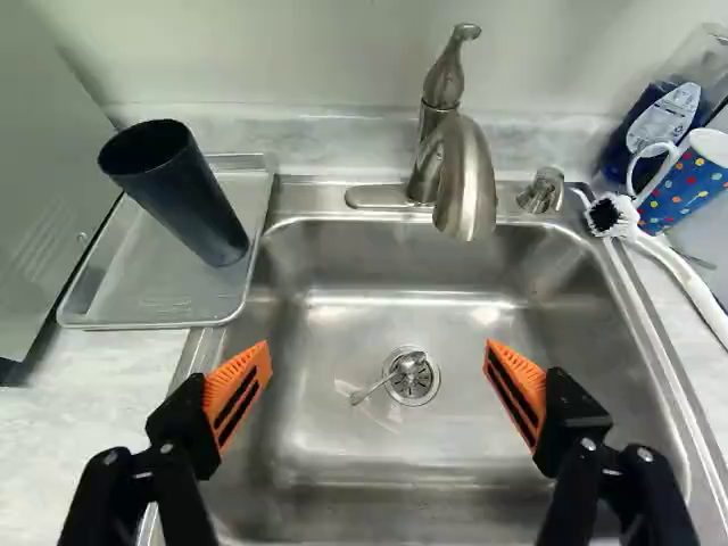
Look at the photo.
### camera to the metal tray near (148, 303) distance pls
About 0.347 m.

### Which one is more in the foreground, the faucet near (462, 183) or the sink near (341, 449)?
The faucet.

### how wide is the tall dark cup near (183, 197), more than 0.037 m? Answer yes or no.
Yes.

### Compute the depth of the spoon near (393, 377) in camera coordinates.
About 0.501 m.

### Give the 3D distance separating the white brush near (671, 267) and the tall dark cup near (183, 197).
About 0.630 m.

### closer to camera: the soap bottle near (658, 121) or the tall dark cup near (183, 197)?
The tall dark cup.

